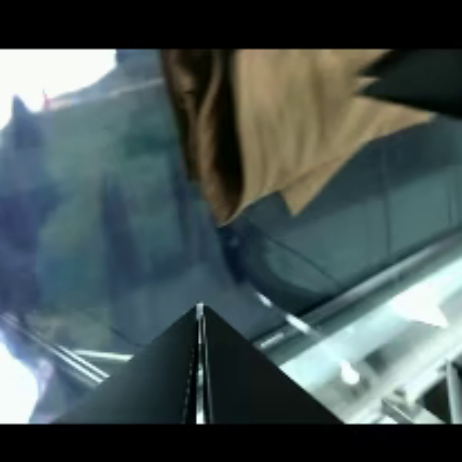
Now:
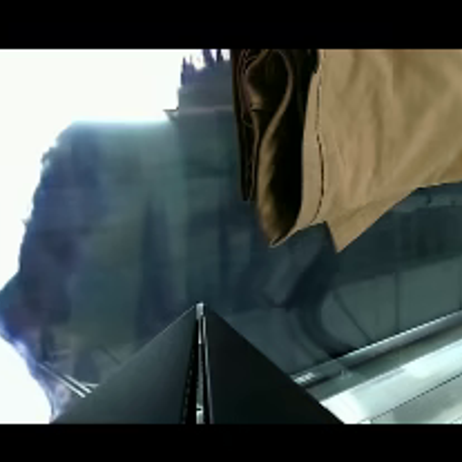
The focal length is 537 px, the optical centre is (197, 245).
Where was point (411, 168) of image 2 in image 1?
[360, 125]
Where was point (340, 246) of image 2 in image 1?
[295, 210]
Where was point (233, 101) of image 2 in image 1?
[169, 82]
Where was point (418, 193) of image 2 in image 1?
[373, 143]
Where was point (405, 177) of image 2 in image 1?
[353, 135]
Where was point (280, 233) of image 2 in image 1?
[228, 210]
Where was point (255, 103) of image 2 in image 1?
[186, 85]
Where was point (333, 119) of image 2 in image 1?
[272, 90]
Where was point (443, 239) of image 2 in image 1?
[402, 185]
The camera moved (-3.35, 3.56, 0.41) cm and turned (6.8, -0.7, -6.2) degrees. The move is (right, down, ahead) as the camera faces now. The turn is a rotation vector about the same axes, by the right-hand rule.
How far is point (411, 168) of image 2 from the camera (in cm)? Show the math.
In image 1: (360, 125)
Lens distortion: small
With the camera's turn undone = (360, 125) rotated by (-6.8, 0.7, 6.2) degrees = (373, 208)
Shift in y = 208 - 168 = 40 px
Pixels from centre = 208 - 245 = -37 px
Depth = (focal length × move down - pixels from centre × move ahead) / shift = (537 × 3.56 - (-37) × 0.41) / 40 = (1911.72 - (-15.17)) / 40 = 1926.89 / 40 = 48.2 cm
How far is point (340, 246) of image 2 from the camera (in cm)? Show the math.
In image 1: (295, 210)
Lens distortion: small
With the camera's turn undone = (295, 210) rotated by (-6.8, 0.7, 6.2) degrees = (302, 285)
Shift in y = 285 - 246 = 39 px
Pixels from centre = 285 - 245 = 40 px
Depth = (focal length × move down - pixels from centre × move ahead) / shift = (537 × 3.56 - 40 × 0.41) / 39 = (1911.72 - 16.4) / 39 = 1895.32 / 39 = 48.6 cm
